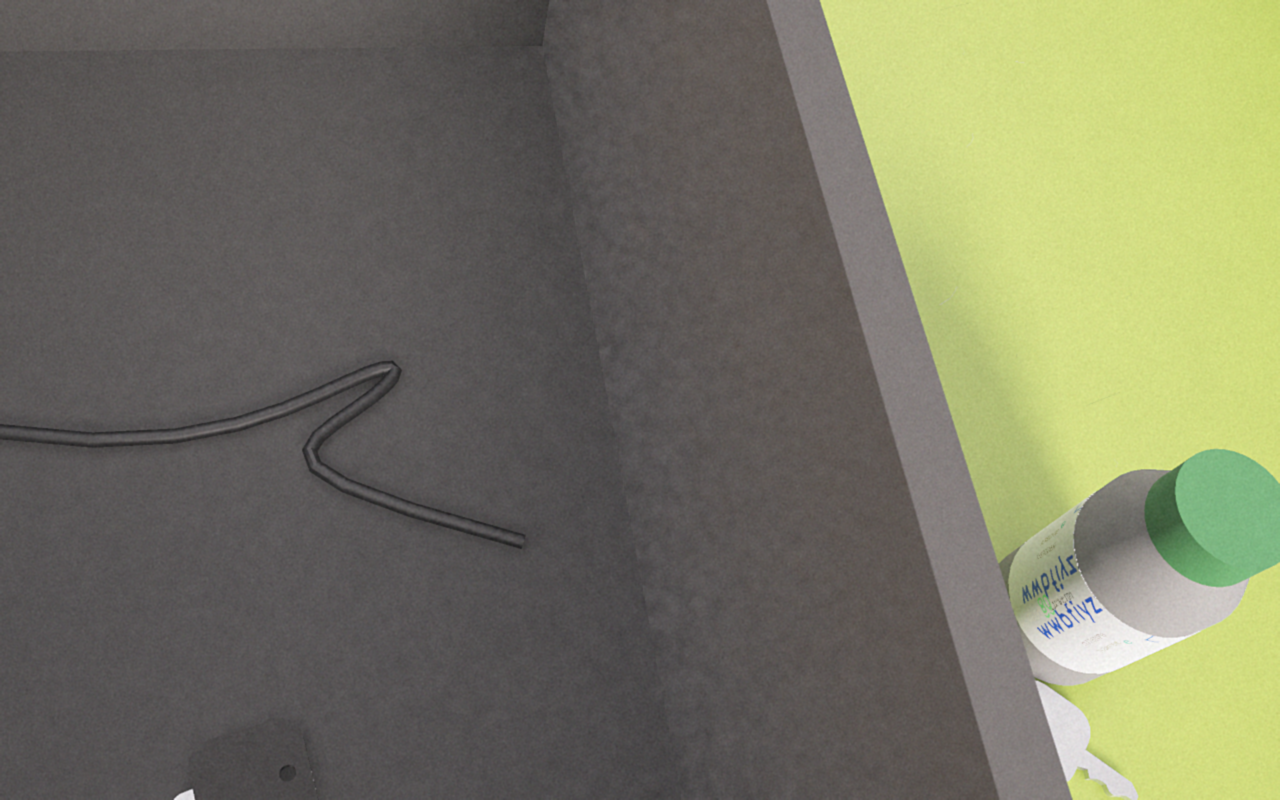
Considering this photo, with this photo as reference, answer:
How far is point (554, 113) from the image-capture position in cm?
39.7

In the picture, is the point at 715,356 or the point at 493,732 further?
the point at 493,732

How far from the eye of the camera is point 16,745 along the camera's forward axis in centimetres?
28.3

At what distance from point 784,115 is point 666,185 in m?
0.07

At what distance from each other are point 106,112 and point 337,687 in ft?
0.64

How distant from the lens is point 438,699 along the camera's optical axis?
0.30 m

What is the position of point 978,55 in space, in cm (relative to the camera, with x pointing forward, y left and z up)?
(44.9, -12.8, 13.0)

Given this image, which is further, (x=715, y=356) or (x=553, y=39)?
(x=553, y=39)

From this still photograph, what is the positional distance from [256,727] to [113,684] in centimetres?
3.7

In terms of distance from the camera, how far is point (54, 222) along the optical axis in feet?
1.13

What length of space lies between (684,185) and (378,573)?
13.5 cm

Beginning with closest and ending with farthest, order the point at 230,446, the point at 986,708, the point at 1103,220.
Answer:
the point at 986,708
the point at 230,446
the point at 1103,220

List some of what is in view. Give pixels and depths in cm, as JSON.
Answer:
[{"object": "bottle", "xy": [1142, 564], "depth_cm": 28.4}]

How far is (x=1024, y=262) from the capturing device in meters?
0.41

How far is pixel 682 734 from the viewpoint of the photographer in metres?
0.30

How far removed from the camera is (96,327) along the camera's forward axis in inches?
13.13

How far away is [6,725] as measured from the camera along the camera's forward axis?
284 millimetres

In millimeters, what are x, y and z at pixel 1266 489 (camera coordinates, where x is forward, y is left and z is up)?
(279, -147, -21)
